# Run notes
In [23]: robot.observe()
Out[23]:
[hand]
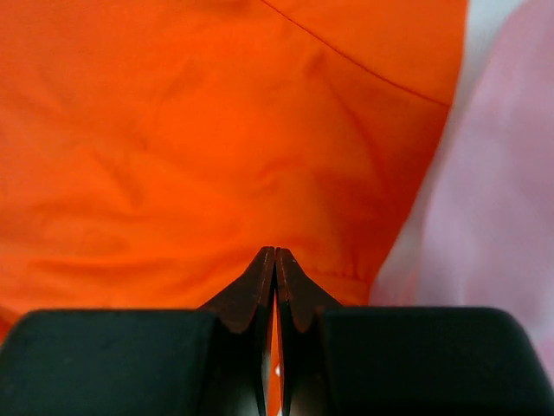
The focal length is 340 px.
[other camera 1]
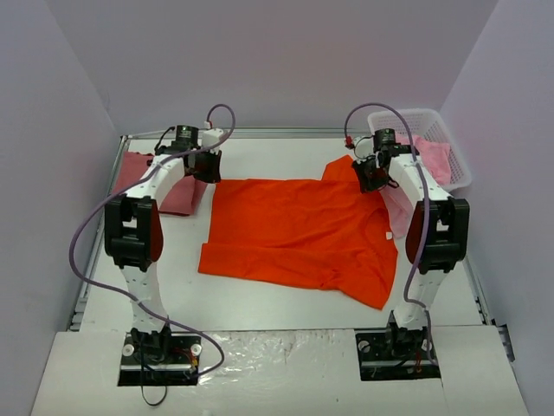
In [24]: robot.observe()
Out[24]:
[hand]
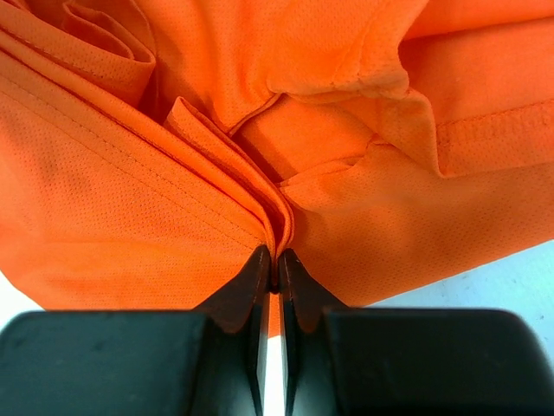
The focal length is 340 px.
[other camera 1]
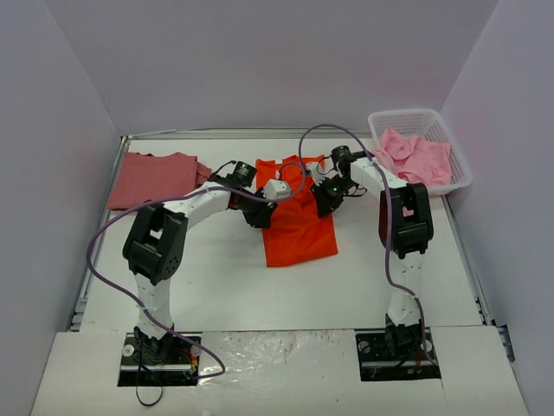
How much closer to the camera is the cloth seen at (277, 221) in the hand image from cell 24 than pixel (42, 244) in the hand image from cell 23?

96 mm.

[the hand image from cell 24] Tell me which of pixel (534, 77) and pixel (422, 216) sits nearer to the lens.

Pixel (534, 77).

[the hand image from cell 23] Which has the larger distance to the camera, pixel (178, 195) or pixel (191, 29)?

Pixel (178, 195).

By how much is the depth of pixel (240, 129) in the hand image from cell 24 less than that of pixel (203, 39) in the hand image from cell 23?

54 mm.

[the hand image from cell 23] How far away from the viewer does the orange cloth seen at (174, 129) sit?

209 mm.

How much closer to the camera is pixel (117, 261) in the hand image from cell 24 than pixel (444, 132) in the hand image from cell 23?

50 mm.

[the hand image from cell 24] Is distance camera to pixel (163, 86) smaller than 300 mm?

Yes.

